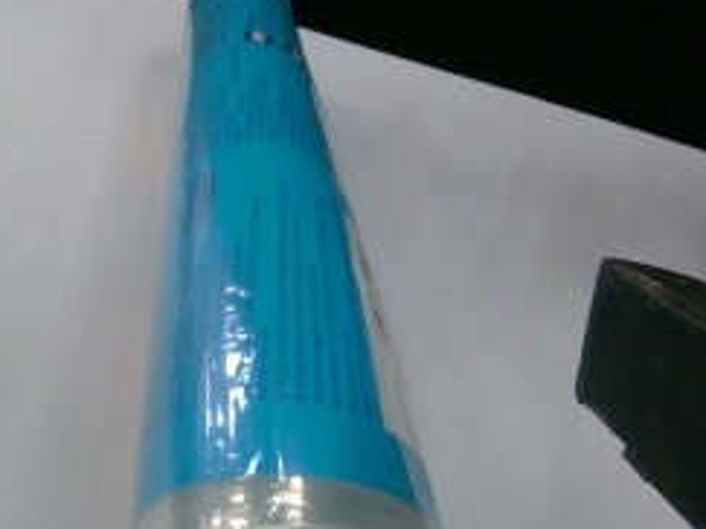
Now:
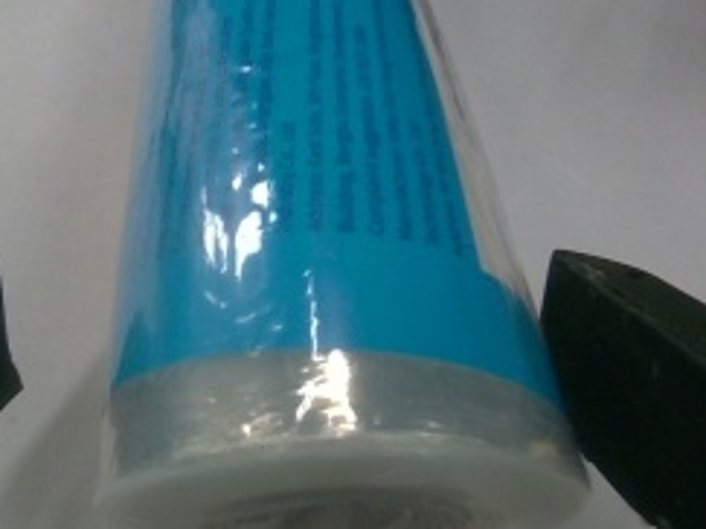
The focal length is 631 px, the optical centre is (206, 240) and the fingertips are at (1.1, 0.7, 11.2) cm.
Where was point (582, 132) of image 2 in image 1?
[485, 328]
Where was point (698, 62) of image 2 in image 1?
[570, 277]
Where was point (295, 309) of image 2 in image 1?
[268, 450]
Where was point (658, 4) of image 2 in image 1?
[541, 230]
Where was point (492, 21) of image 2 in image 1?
[417, 237]
